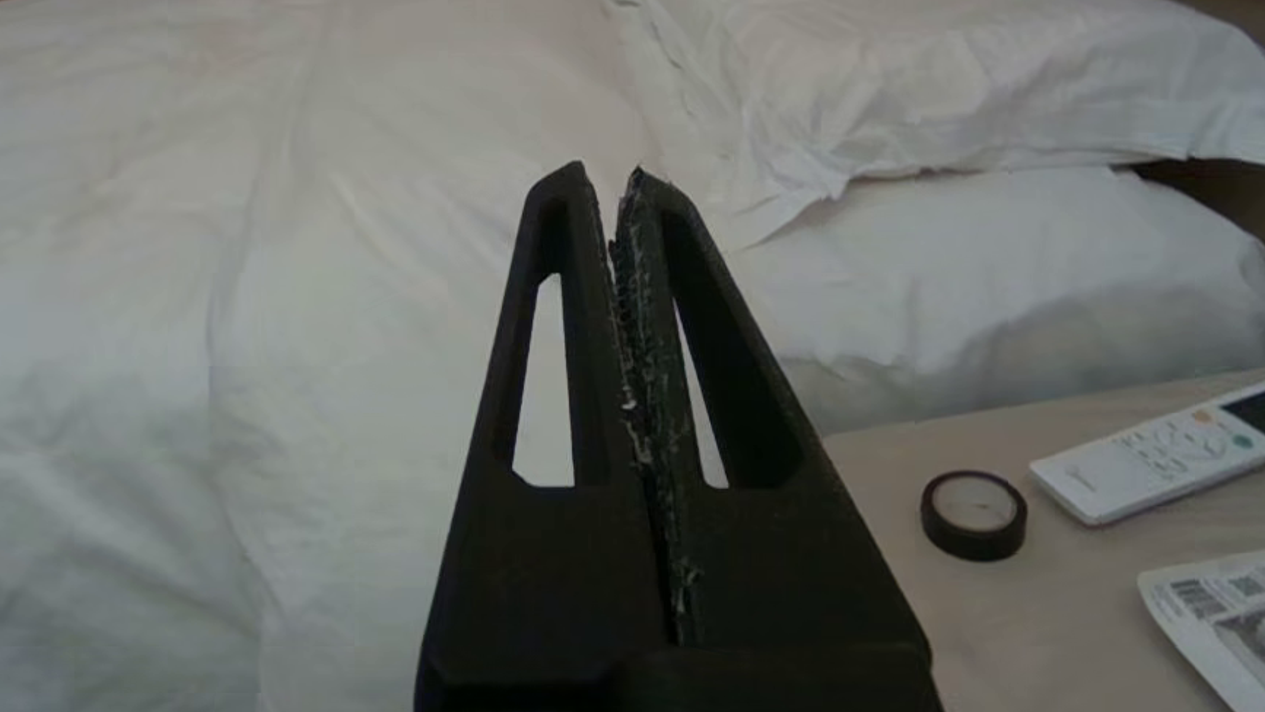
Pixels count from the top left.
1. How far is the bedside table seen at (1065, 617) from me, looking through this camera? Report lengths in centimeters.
Approximately 47.7 cm.
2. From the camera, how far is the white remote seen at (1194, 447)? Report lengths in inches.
That's 21.3 in.
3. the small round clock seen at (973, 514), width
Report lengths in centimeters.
Around 5.5 cm, I'd say.
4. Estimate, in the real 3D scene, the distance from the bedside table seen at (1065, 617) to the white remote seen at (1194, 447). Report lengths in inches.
I get 5.8 in.
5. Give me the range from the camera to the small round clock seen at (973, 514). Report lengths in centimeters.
The depth is 53.3 cm.
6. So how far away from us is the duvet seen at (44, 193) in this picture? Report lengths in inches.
Approximately 35.5 in.
